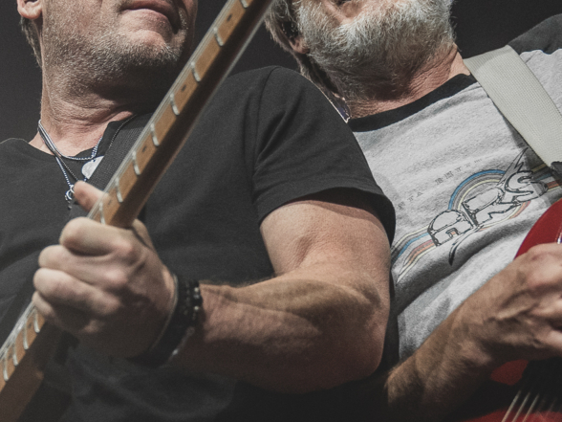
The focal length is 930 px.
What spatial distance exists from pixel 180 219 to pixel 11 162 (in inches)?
25.8

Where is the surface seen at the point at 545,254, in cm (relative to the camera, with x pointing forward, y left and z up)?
(161, -47, -8)

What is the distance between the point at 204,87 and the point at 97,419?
2.21 ft

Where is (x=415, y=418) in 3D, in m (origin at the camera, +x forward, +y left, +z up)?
(1.84, -0.27, -0.42)

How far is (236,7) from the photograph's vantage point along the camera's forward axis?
1.34 meters

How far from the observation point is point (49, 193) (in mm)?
2170

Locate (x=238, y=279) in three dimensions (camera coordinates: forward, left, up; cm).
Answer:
(181, 8, -14)

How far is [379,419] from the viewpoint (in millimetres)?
1906

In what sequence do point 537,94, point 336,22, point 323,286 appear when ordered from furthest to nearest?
point 336,22, point 537,94, point 323,286

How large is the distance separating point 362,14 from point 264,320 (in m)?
1.48

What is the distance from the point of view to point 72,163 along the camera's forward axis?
7.46ft

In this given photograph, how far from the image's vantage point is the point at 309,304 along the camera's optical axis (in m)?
1.54

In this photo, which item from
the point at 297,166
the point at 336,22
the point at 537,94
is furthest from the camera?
the point at 336,22

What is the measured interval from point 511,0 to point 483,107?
4176 mm

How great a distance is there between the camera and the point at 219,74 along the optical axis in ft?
4.43

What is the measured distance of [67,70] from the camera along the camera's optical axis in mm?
2568

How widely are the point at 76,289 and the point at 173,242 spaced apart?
22.6 inches

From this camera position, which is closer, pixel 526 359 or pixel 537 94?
pixel 526 359

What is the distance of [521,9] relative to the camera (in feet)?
20.8

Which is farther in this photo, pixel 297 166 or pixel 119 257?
pixel 297 166

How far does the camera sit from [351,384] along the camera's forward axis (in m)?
1.86

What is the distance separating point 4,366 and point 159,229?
44 centimetres
